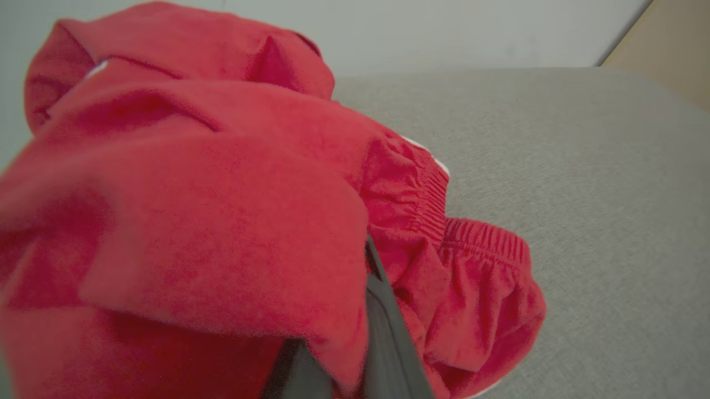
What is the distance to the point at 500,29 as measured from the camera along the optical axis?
565 mm

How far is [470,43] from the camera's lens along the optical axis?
57.9cm

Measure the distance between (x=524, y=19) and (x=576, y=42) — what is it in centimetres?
16.8

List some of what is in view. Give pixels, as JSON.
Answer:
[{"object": "shorts", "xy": [222, 193]}]

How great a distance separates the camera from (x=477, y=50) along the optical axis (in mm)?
595

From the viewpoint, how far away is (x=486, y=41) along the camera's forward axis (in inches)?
22.97

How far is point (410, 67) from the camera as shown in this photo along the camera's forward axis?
584 mm

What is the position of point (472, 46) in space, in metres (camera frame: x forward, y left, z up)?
(0.587, -0.263, 0.387)

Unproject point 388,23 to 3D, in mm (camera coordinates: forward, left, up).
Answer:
(491, -64, 365)

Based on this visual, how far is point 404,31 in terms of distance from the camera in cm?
51.4

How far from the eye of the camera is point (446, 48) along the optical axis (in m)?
0.57

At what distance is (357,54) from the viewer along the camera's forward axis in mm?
521
